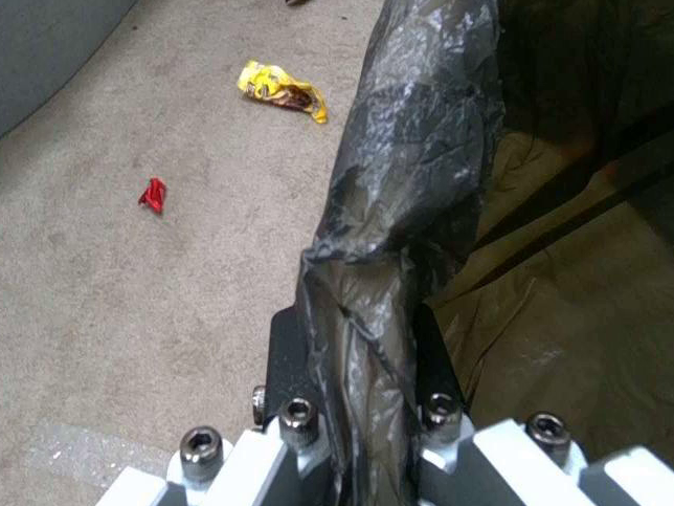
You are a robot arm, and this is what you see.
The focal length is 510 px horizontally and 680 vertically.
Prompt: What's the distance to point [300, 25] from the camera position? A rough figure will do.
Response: Close to 104 centimeters.

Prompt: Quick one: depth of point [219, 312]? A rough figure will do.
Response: The depth is 61 centimeters.

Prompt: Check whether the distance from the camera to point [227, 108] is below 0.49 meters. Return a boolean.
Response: False

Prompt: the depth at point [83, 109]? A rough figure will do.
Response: About 86 centimeters from the camera.

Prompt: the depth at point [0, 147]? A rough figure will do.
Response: About 79 centimeters from the camera.

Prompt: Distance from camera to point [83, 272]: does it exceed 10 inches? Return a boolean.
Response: True

